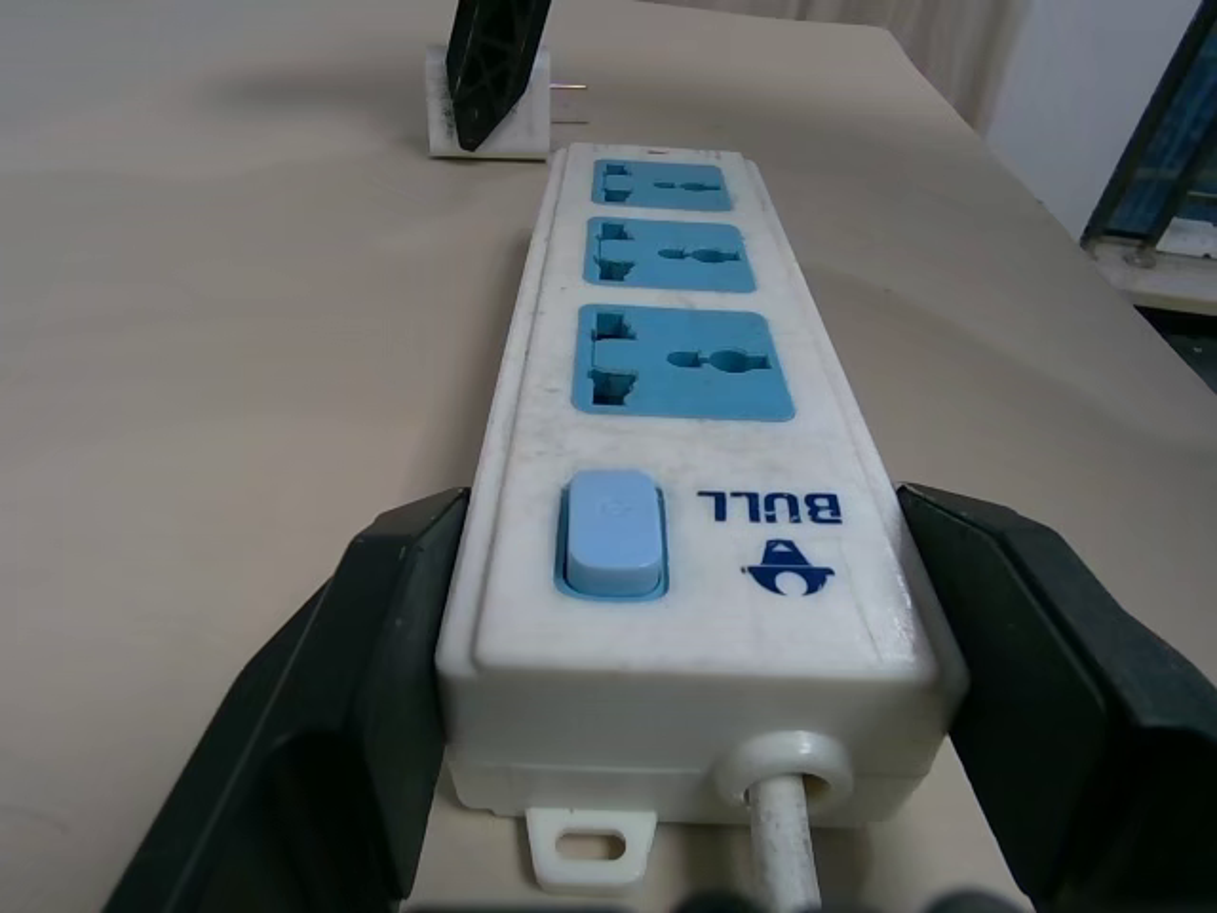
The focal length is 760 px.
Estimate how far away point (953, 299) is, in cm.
21.6
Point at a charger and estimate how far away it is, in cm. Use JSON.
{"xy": [438, 118], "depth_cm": 25.1}
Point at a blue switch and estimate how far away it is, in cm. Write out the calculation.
Position in the image: (613, 531)
Endpoints: (560, 535), (664, 535)
Apparent size = 664 - 560 = 104 px
Actual size ≈ 1.2 cm
Depth = focal length × actual size / apparent size = 760 × 1.2 / 104 = 8.8 cm
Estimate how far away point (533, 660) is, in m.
0.07
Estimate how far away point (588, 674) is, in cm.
7.6
